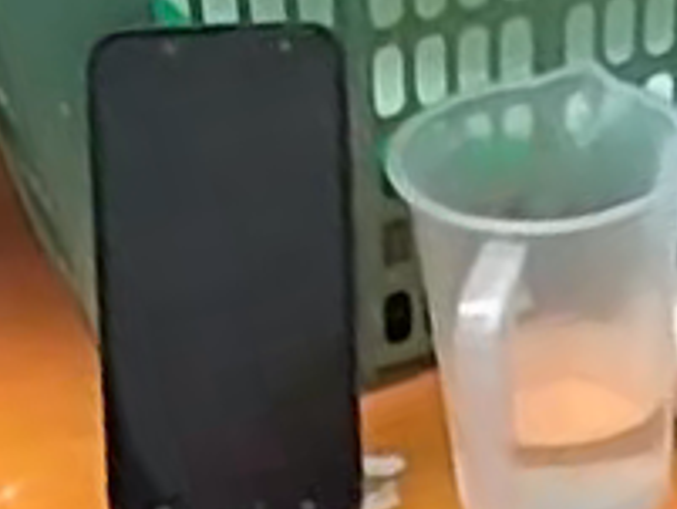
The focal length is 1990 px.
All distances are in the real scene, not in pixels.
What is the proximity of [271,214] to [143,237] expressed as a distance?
39 millimetres

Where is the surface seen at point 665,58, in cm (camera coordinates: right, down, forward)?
(11.2, -6.7, 67.4)

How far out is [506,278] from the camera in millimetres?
565

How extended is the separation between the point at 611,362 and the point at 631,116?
83 mm

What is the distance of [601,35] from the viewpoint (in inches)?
26.10

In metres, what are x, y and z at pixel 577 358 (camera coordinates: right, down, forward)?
(0.080, 0.035, 0.661)

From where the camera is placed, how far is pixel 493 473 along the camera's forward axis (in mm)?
595

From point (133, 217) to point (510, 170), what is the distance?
0.480ft

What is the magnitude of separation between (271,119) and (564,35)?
0.118m

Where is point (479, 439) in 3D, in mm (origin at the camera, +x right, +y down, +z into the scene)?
(42, 55, 592)

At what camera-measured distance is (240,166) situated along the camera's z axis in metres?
0.598

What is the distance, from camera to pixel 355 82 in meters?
0.640

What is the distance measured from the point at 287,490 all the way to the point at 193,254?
0.077 m

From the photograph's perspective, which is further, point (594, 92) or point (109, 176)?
point (594, 92)

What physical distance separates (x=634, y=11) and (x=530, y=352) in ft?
0.393

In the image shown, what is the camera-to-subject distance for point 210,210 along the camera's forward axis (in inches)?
23.61

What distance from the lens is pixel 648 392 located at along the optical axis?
0.651 meters

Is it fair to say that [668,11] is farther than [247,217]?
Yes

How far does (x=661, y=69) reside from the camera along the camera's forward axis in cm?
67.7

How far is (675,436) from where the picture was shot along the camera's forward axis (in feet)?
2.194
